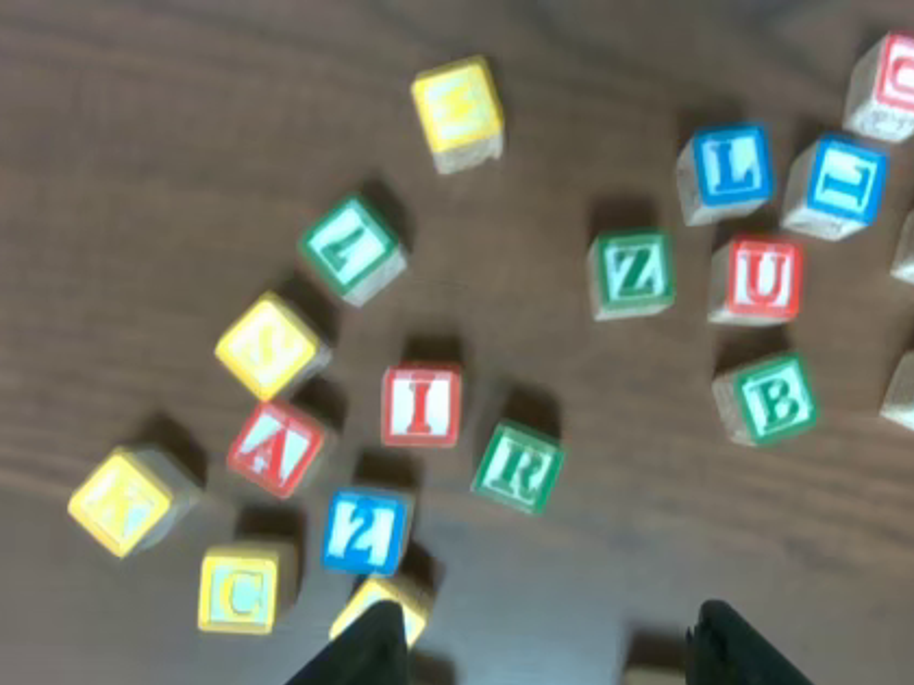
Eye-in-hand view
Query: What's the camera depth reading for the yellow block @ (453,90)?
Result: It's about 28.5 centimetres away.
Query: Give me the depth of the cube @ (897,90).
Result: It's roughly 29.4 centimetres from the lens.
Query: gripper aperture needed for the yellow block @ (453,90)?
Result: Just about 3.2 centimetres.
